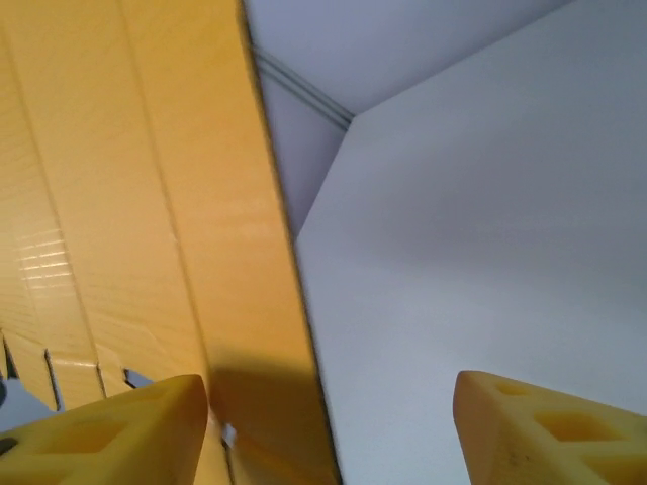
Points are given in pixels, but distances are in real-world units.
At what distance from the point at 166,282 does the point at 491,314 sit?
0.30m

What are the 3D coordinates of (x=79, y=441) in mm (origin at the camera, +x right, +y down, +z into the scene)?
(-44, 36, 70)

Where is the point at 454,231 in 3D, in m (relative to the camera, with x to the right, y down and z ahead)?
(0.139, -0.011, 0.425)

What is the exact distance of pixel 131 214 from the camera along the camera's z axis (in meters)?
0.11

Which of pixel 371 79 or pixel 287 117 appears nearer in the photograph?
pixel 371 79

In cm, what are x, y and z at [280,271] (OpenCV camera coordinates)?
(-0.8, 0.6, 7.4)

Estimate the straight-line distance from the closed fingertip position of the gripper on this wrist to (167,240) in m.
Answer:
0.05

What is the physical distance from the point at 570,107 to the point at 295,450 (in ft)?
1.35

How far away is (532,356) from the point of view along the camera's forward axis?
290 mm

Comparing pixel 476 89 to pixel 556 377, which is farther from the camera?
pixel 476 89

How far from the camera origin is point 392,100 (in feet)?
2.41

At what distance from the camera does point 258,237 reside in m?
0.08

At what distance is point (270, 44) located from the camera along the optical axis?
79.3cm

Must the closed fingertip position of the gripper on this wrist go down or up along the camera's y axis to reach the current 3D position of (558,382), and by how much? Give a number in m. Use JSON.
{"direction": "down", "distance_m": 0.060}

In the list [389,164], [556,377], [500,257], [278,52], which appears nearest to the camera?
[556,377]

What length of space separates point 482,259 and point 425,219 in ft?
0.38

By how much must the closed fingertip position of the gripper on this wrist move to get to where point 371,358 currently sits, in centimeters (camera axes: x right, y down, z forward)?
(5.0, 9.3, 34.3)

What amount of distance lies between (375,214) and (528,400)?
512 millimetres

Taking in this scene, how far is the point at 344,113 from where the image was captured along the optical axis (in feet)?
2.96

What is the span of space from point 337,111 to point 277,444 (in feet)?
2.92

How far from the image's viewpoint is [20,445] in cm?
6.4

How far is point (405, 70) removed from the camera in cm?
66.5

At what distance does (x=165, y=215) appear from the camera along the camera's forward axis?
0.10 meters

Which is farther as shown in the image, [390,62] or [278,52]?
[278,52]

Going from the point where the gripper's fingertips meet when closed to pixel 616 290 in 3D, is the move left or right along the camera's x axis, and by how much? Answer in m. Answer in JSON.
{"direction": "right", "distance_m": 0.195}

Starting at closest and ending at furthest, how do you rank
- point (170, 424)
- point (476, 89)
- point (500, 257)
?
point (170, 424) → point (500, 257) → point (476, 89)
